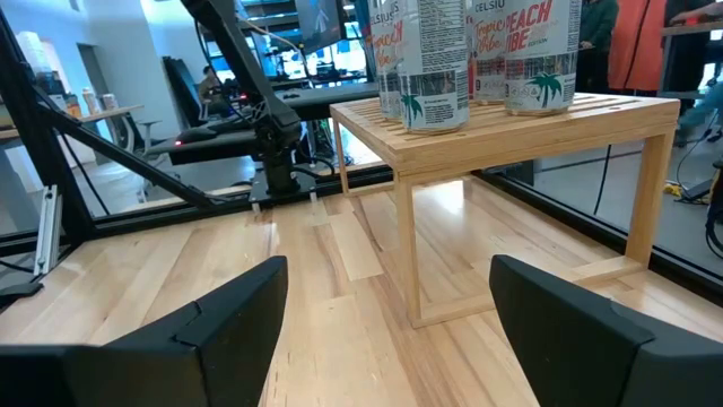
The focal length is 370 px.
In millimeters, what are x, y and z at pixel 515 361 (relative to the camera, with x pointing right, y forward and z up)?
(125, 286, -123)

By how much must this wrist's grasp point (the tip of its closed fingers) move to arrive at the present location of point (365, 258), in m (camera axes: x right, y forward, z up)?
(0.000, 0.356, -0.049)

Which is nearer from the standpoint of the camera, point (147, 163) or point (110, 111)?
point (147, 163)

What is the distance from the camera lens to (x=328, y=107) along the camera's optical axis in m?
1.07

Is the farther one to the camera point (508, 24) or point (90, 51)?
point (90, 51)

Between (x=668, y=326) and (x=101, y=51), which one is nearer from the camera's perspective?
(x=668, y=326)

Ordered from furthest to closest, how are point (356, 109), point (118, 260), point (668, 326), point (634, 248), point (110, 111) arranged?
point (110, 111) → point (118, 260) → point (356, 109) → point (634, 248) → point (668, 326)

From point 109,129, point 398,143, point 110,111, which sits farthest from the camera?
point 109,129

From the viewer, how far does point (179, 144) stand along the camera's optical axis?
43.27 inches

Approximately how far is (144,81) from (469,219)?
190.10 inches

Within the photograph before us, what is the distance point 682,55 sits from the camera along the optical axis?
321.6 centimetres

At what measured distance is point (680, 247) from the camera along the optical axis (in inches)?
73.59

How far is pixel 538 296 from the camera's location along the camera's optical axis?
0.268 ft

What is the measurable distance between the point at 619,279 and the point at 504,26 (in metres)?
0.27

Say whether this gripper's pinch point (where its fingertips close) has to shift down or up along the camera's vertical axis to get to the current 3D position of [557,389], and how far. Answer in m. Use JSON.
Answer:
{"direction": "down", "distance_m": 0.021}

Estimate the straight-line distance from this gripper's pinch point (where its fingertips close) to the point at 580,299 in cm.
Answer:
5.0

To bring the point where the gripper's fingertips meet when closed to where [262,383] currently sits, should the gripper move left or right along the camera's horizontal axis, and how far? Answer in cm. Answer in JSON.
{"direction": "left", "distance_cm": 3.3}

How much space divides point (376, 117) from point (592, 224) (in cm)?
29.0

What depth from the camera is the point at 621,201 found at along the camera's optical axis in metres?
2.43

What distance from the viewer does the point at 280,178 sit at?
2.241 feet

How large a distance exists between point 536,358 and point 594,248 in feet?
1.32

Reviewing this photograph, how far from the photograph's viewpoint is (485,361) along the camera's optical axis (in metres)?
0.29

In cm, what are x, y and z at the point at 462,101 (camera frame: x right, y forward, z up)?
(8.5, 29.3, 8.4)

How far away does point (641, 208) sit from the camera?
0.35 meters

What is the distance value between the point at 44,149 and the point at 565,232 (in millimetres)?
784

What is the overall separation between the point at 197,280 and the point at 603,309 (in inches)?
18.83

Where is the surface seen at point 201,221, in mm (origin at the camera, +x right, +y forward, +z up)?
(-286, 669, -28)
